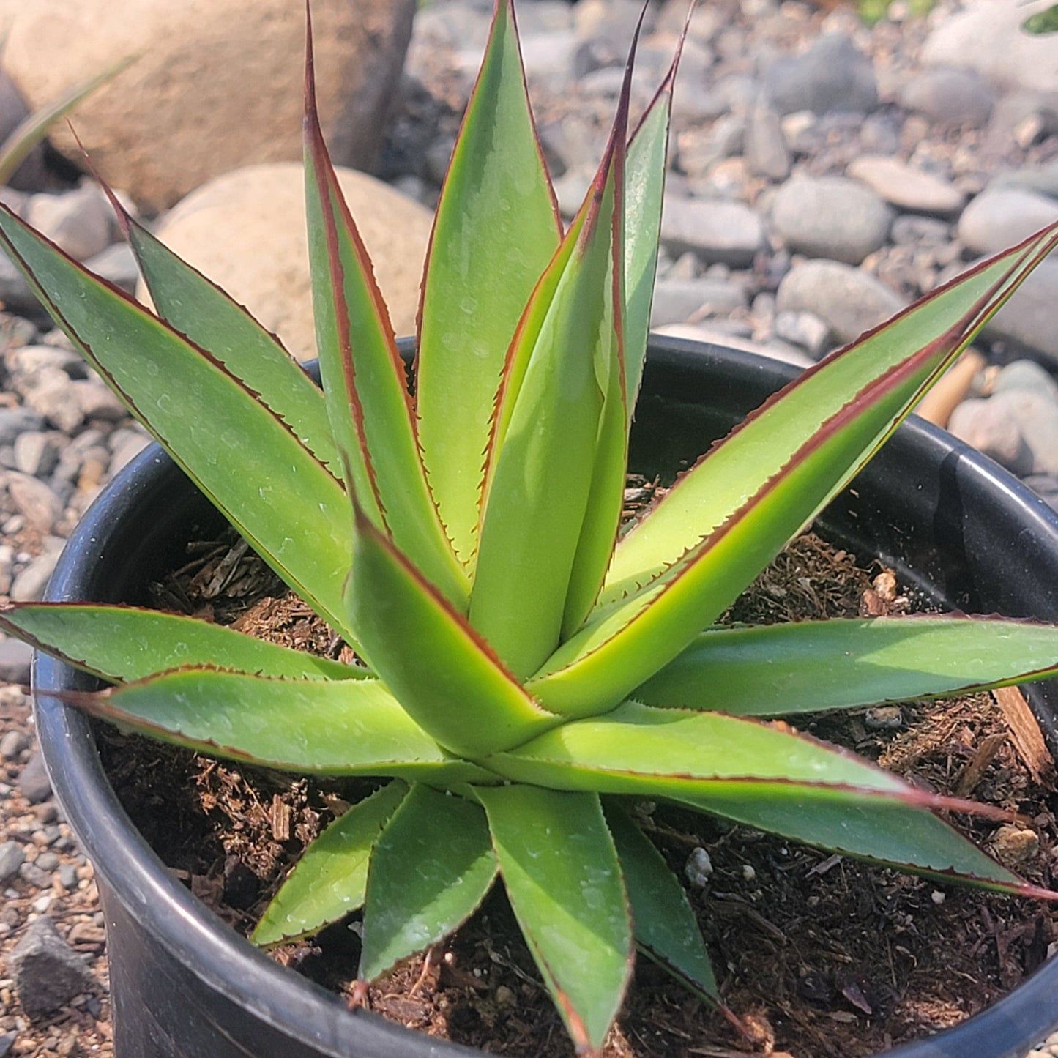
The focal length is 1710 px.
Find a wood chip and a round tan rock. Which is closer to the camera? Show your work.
Wood chip: pixel (979, 764), depth ≈ 48.6 cm
Round tan rock: pixel (276, 244), depth ≈ 79.9 cm
Compare the depths: 48.6 < 79.9
Answer: wood chip
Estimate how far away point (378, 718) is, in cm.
42.6
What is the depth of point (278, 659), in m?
0.449
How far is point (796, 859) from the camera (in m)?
0.473
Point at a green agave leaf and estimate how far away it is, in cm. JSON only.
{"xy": [559, 442], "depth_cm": 40.7}
